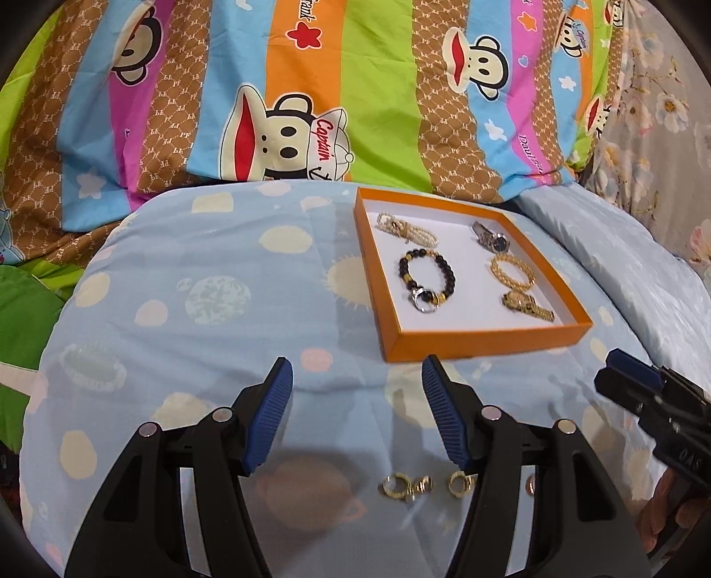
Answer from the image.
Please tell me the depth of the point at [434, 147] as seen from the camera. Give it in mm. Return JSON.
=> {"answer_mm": 449}
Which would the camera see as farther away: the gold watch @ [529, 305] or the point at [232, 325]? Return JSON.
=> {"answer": "gold watch @ [529, 305]"}
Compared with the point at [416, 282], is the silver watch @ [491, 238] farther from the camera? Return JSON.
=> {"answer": true}
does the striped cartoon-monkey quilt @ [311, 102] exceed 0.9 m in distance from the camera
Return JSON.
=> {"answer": false}
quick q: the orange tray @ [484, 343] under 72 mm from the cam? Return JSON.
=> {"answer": false}
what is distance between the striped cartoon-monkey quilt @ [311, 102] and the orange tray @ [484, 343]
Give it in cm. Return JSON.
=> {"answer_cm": 42.6}
